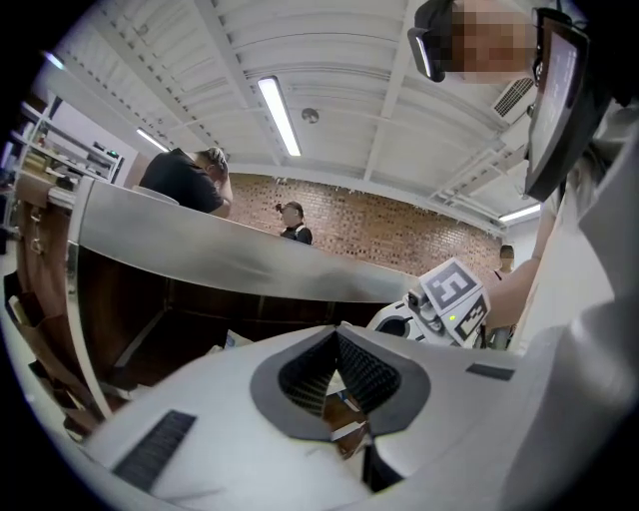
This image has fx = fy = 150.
How far away from the viewer does the brick wall at (398, 230) sit?
2.36 metres.
Estimate the camera's range to the spot at pixel (263, 145).
2.21 metres.
Where along the depth axis is the spot at pixel (294, 193), counting from the camera?
2.49 metres.
